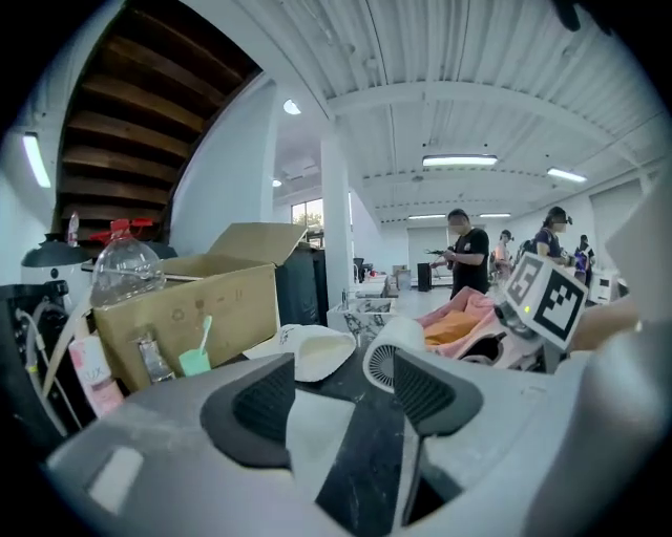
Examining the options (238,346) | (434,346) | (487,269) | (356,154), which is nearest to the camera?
(238,346)

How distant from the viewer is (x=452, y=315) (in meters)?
1.06

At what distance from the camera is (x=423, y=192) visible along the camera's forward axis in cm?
332.2

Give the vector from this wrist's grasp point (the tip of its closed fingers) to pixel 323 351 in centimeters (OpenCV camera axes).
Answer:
(-5.0, 15.8, 28.0)

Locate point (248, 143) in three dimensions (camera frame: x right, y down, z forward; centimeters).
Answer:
(-63.7, -90.1, 82.8)

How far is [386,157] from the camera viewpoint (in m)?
2.20

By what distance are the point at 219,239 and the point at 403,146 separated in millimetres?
2588

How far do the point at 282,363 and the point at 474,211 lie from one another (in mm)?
5614

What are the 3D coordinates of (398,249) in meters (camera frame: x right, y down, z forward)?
(1.929, -0.758, 5.000)

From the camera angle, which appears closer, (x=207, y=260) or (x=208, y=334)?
(x=208, y=334)

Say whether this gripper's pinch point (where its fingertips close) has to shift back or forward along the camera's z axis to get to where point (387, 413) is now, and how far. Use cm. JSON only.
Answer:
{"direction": "forward", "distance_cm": 10.2}

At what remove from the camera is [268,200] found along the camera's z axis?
0.84 m

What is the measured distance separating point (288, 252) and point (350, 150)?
2019mm

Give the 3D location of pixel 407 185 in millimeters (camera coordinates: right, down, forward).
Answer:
(1477, -1896, 3030)

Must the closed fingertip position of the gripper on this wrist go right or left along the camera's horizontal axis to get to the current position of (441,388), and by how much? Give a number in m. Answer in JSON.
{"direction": "right", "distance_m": 0.031}

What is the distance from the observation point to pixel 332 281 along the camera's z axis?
5.125ft

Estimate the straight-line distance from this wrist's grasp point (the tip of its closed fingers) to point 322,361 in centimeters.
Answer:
31.0

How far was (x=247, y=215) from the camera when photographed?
83.9 cm

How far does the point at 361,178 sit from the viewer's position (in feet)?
9.22

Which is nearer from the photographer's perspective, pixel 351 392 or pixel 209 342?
pixel 351 392

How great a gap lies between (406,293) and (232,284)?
5.15 meters

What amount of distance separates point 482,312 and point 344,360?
106.4cm

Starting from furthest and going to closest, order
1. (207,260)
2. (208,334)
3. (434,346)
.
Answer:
(434,346) → (207,260) → (208,334)

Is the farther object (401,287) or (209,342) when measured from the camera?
(401,287)

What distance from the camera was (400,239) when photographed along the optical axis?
16.295 feet

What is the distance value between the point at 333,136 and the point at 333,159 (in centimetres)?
31.2

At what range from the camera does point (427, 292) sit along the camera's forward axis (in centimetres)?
467.2
